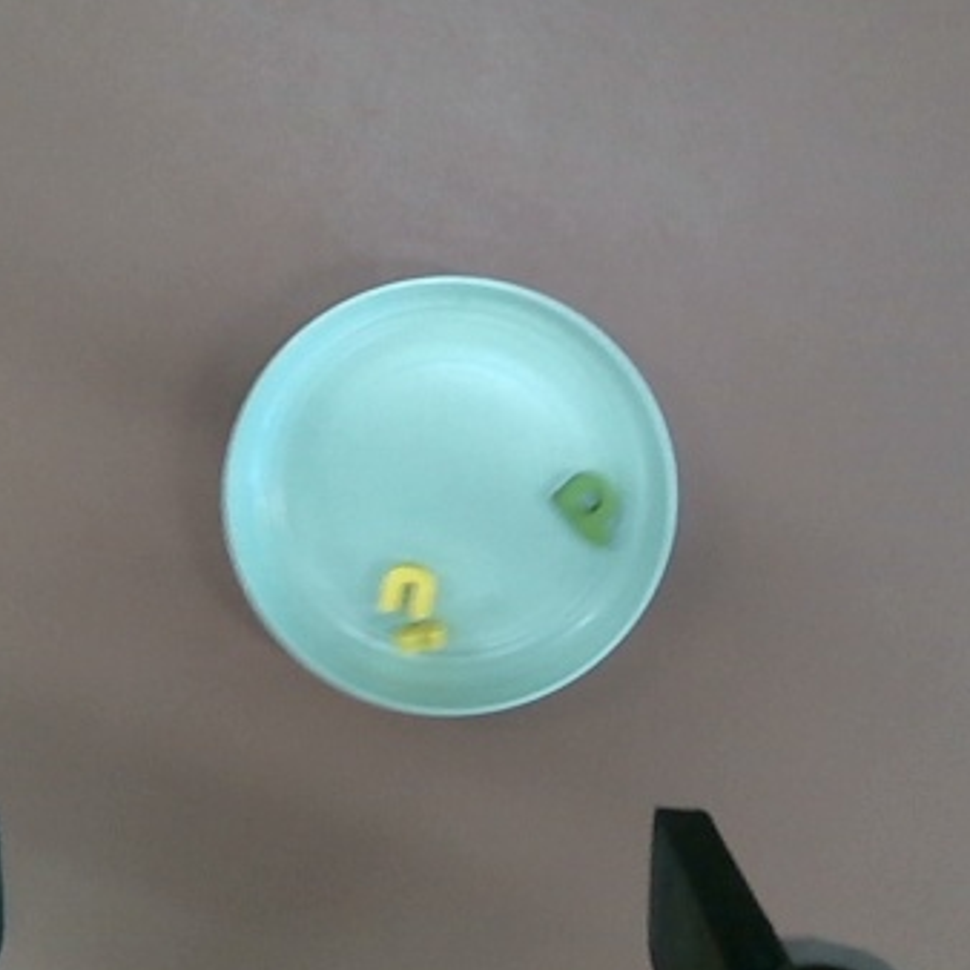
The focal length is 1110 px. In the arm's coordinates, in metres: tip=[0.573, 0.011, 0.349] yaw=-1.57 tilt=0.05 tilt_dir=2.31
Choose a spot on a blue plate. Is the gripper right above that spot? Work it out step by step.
Blue plate: at (417, 429)
Going straight down, the gripper lands at: (405, 450)
Offset right in the picture ≈ 0.006 m
Offset up in the picture ≈ 0.010 m
Picture right, in the arm's axes = (cos(yaw), sin(yaw)) = (cos(-1.57), sin(-1.57)) = (0.001, -1.000)
Picture up, in the arm's axes = (-sin(yaw), cos(yaw)) = (1.000, 0.001)
Move = offset right · picture right + offset up · picture up = 0.006 · (0.001, -1.000) + 0.010 · (1.000, 0.001) = (0.010, -0.006) m
Target = tip + move = (0.573, 0.011) + (0.010, -0.006) = (0.583, 0.005) m
Distance to move = √(0.010² + (-0.006)²) = 0.012 m
Lined up (within 0.02 m)? 0.012 < 0.02, so yes
